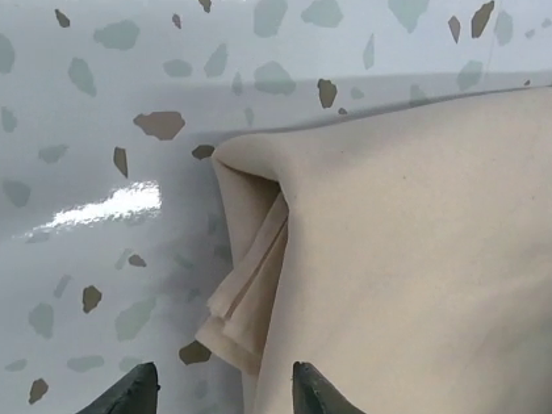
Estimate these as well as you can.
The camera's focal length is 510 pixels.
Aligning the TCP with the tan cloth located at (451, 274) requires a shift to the right.
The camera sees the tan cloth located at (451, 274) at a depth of 241 millimetres.
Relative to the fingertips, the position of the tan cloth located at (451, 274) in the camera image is higher.
